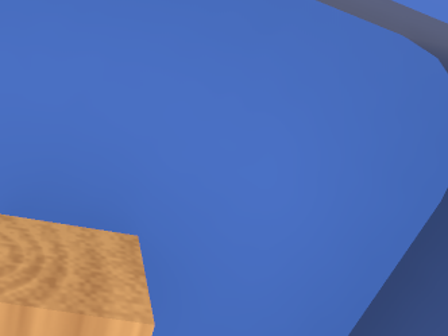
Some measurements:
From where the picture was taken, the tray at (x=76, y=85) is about 10.7 centimetres away.
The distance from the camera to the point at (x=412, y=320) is 13.2 centimetres.
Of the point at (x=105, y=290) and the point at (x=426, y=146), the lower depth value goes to the point at (x=105, y=290).
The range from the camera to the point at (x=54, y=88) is 10.6 centimetres.
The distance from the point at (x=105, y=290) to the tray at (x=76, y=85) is 4.3 centimetres.
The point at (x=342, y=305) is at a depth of 14.4 centimetres.
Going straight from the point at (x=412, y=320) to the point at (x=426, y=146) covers 3.9 centimetres.
